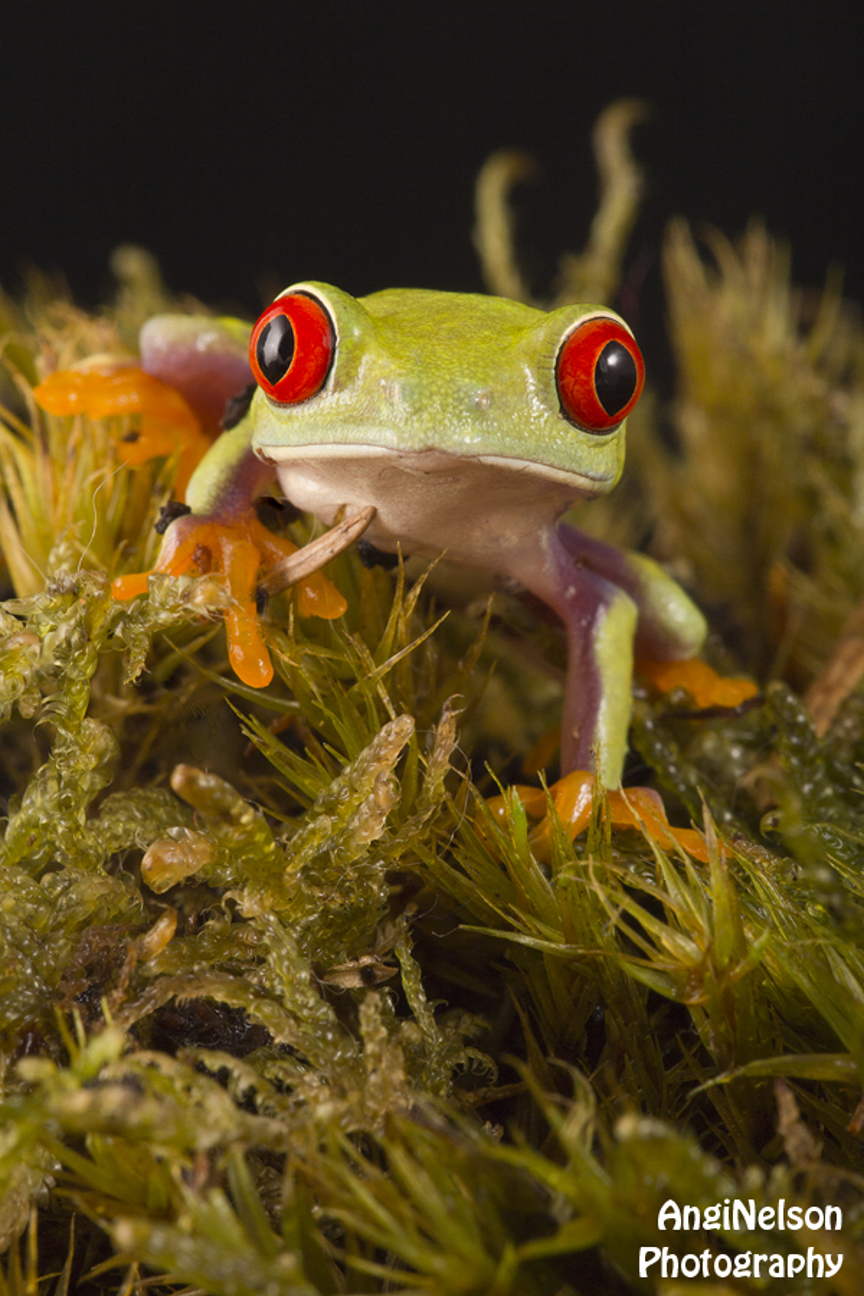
Query: What distance separates the red-eyed tree frog at (435, 468) from the camera? Answer in a sentence.
Result: The depth is 0.065 m.
